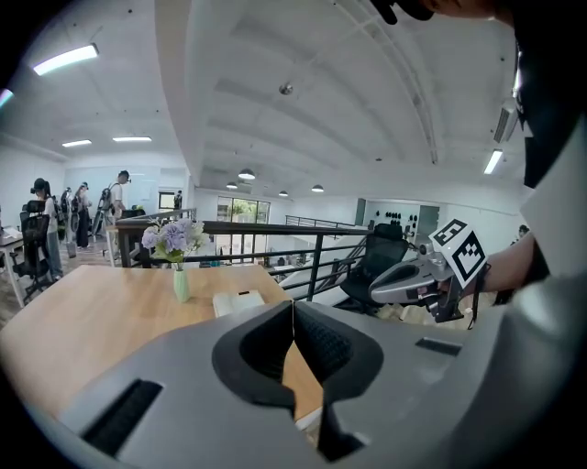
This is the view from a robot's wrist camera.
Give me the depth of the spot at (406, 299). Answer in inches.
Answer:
6.7 in
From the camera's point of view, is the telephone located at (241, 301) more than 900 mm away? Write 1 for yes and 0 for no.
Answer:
0
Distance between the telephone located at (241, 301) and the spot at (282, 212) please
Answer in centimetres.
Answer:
678.8 cm
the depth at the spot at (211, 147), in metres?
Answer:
3.770 m
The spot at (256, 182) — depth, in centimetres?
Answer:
611.2 cm
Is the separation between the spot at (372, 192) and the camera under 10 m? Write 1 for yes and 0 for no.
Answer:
1
